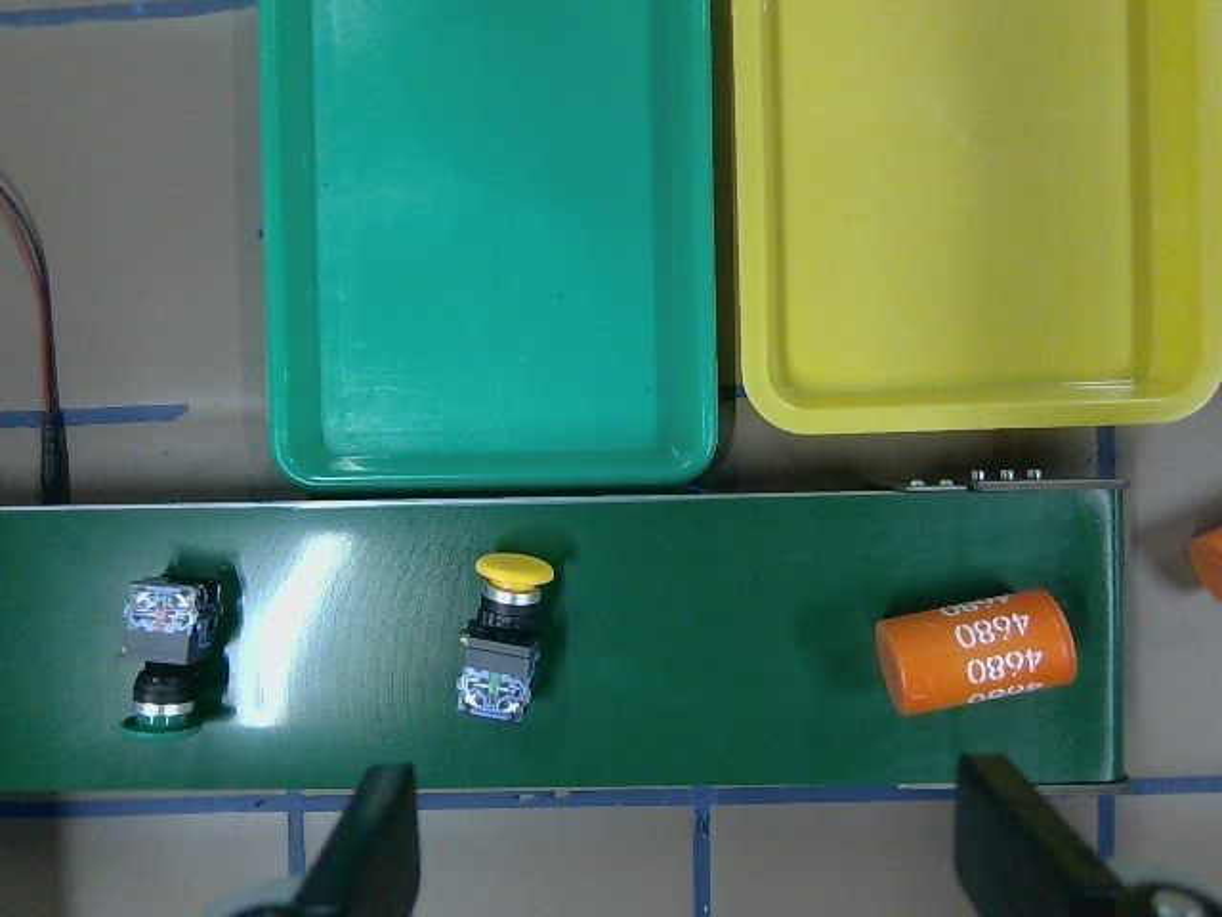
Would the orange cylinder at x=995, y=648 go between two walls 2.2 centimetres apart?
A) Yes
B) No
B)

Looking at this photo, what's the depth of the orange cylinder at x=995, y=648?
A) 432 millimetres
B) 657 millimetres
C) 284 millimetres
A)

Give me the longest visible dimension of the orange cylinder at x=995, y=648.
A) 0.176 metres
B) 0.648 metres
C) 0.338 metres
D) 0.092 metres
D)

